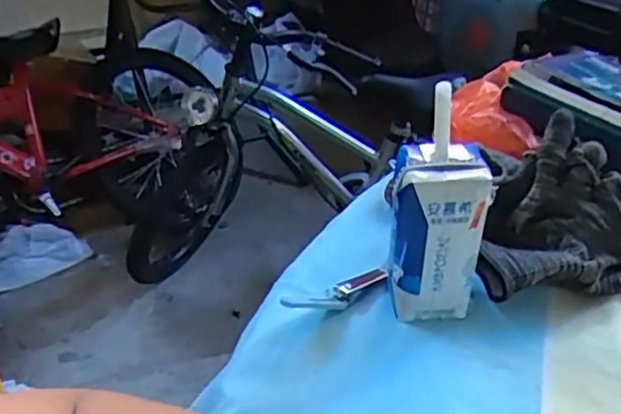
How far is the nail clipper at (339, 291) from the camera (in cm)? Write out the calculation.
Edges: (282, 305), (387, 273)
Actual span ≈ 6.9 cm
Apparent span = sqrt((387 - 282)^2 + (305 - 273)^2) = 110 px
Focal length ≈ 690 px
Depth = focal length * actual span / apparent span = 690 * 6.9 / 110 = 43.3 cm
